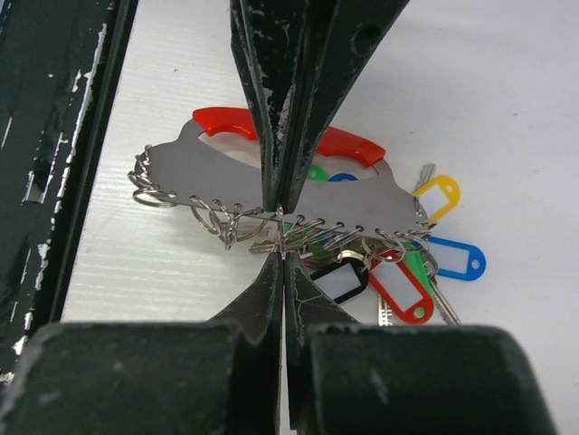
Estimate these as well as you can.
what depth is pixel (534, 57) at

26.0 centimetres

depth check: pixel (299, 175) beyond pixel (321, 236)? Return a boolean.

false

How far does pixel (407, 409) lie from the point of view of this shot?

2.9 centimetres

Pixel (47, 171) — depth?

20.1 centimetres

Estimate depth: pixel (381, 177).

19.9 centimetres

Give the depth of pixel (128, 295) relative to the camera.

19.2 centimetres

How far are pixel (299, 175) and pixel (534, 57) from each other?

24.2 centimetres

